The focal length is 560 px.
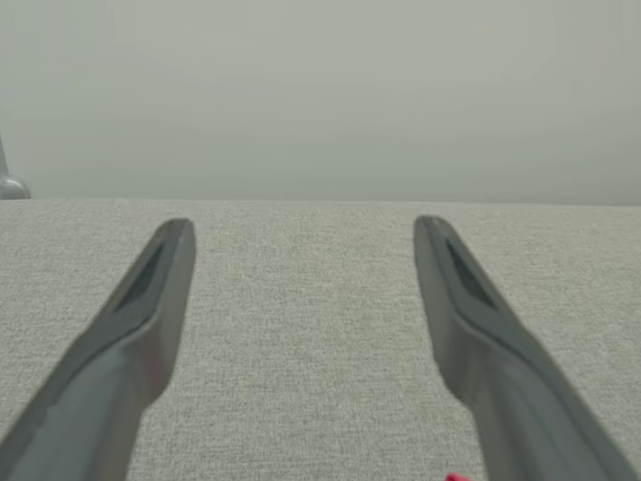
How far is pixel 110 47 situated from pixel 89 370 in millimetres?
545

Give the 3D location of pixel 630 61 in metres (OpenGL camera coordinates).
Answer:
(0.321, 0.186, -0.576)

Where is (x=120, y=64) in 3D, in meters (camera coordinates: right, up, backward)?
(-0.208, 0.183, -0.548)

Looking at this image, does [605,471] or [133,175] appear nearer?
[605,471]

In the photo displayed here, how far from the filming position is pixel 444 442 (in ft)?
0.800

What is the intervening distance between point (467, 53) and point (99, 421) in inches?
22.26

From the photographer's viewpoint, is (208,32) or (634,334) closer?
(634,334)

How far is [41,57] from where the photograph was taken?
0.540 metres

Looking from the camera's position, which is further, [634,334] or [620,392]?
[634,334]

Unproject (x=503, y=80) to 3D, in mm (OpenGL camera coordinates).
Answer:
(192, 168, -580)

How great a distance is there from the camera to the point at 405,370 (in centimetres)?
27.5

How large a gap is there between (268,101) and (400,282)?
31.6cm

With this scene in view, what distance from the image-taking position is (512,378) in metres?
0.078

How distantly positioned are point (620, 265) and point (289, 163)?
1.157 ft

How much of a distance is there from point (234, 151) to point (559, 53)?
0.356 m

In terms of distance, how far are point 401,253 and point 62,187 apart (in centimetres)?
44.9

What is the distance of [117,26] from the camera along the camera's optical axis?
526mm

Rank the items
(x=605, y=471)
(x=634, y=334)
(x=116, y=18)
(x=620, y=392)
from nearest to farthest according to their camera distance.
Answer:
(x=605, y=471), (x=620, y=392), (x=634, y=334), (x=116, y=18)

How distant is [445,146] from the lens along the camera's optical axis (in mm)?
618

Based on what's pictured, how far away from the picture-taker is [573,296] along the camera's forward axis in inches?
13.37

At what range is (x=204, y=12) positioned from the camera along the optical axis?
52.4 centimetres

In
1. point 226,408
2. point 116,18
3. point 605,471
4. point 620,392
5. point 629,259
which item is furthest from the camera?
point 116,18

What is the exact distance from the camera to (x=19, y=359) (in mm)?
258
